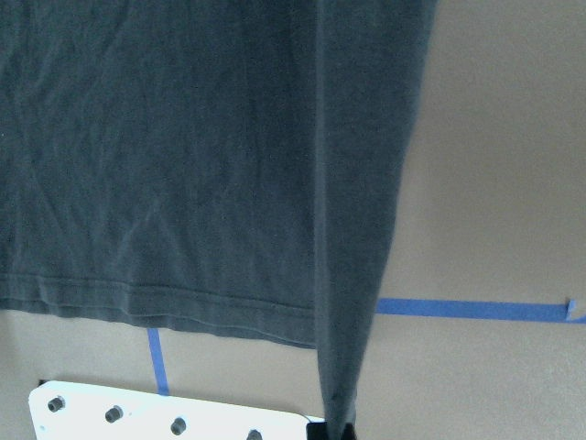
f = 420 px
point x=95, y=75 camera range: 28.1 cm
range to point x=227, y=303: 28.0 cm
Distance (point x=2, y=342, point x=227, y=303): 23.4 cm
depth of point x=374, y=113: 21.6 cm
